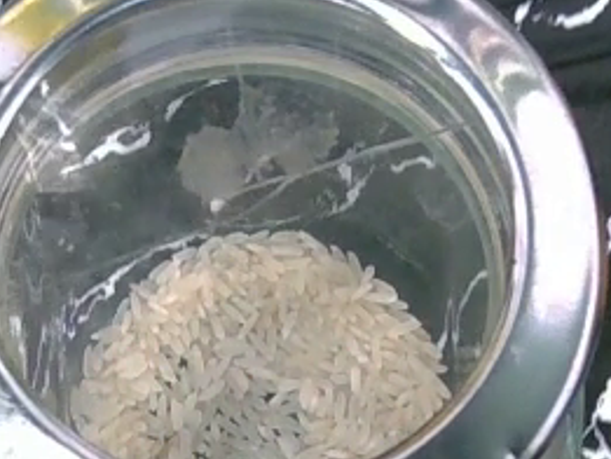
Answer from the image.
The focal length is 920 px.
> What's the z-distance of the point at (x=368, y=136) from the camera in mm? Reply in plain English.
Maybe 112 millimetres.
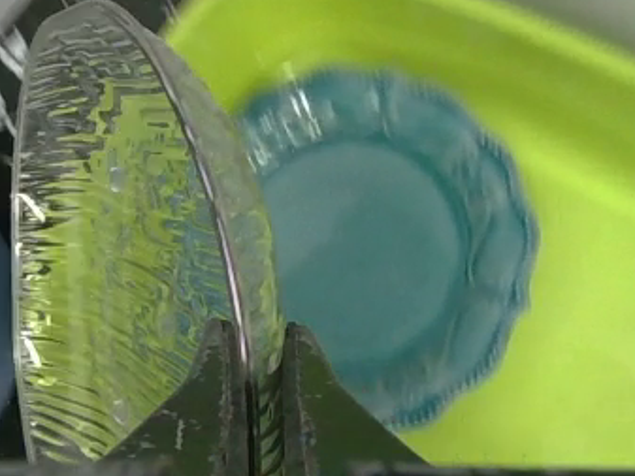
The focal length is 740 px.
> What's the z-distance of the teal plate near (x=404, y=243) from the camera in mm? Reply in plain English.
Maybe 414 millimetres.
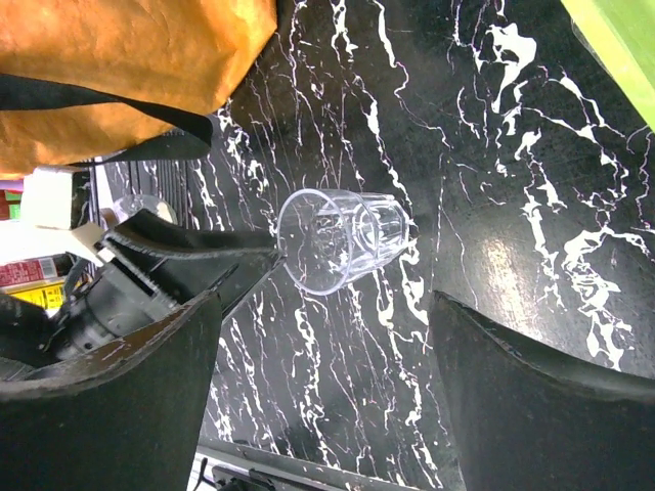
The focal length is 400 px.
> What's the z-distance of the point at (x=151, y=191) from the camera in mm? Reply in plain English.
Maybe 721 millimetres.
